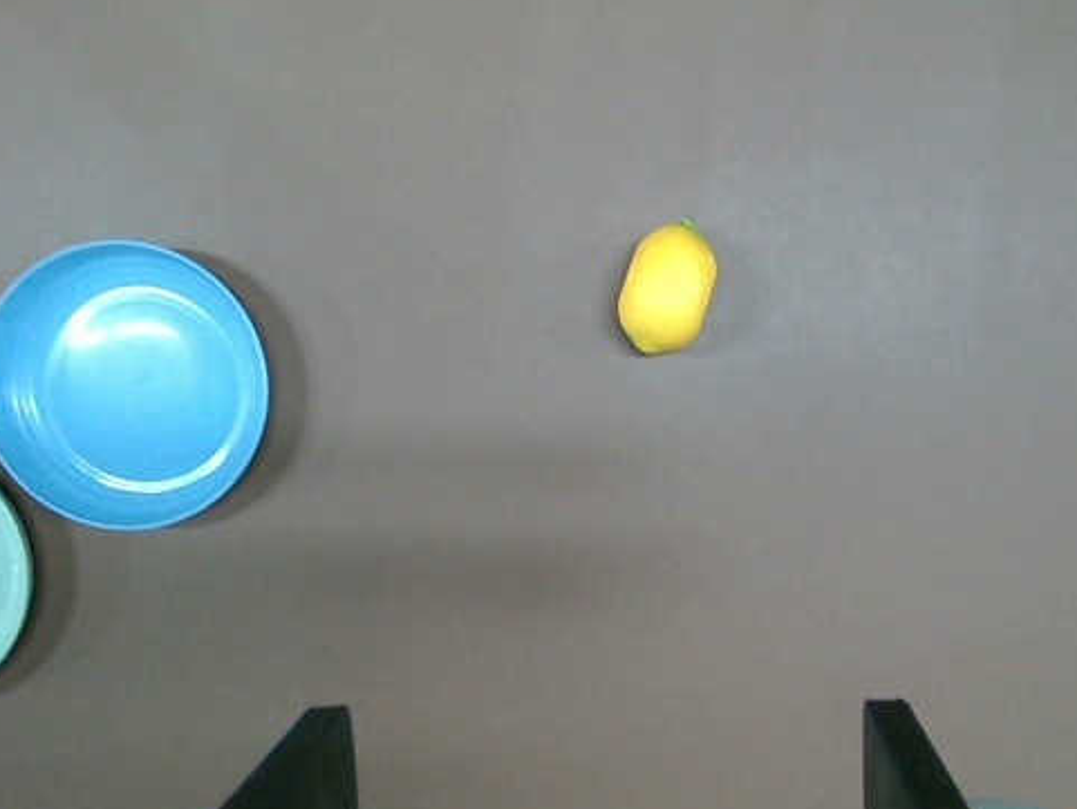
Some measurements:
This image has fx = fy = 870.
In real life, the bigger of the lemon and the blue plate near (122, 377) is the blue plate.
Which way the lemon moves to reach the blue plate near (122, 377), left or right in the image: left.
